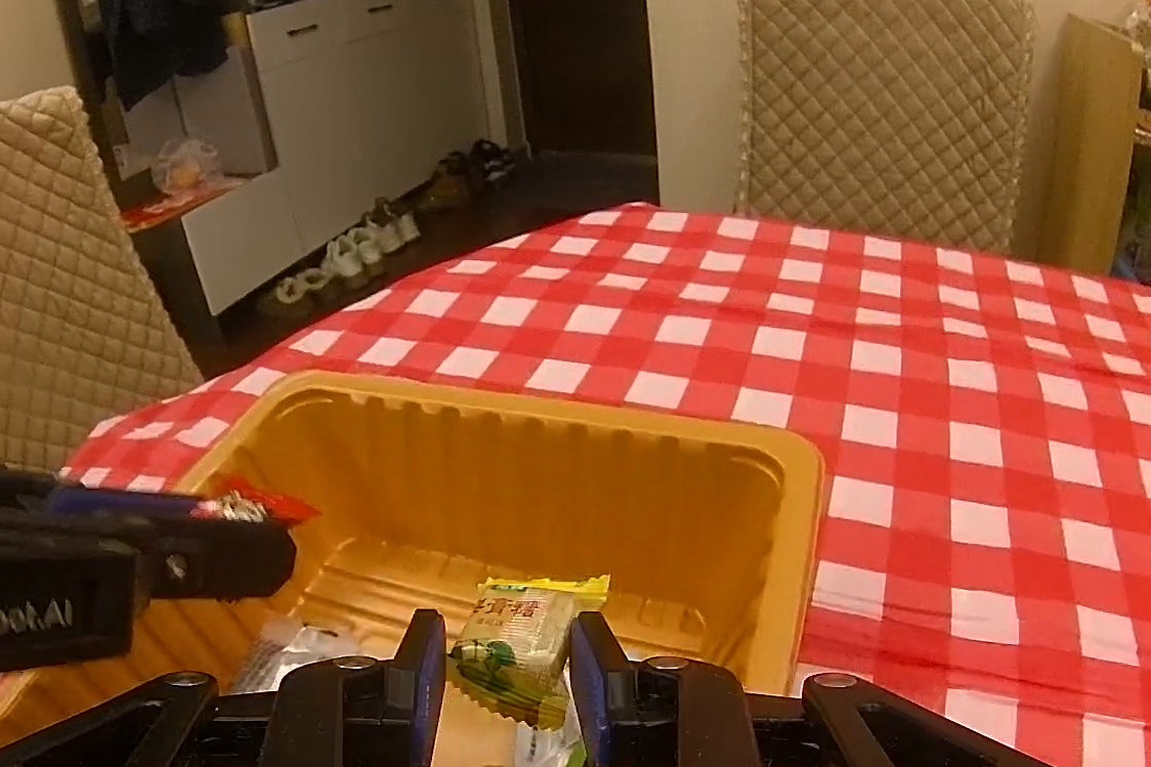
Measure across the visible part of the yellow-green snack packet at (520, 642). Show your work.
Real span ≈ 3.0 cm
Endpoints: (497, 712), (543, 578)
Span in the image = √((543 − 497)² + (712 − 578)²) = 142 px
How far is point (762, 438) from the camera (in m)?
0.246
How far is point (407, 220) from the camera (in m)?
2.581
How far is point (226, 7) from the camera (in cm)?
187.1
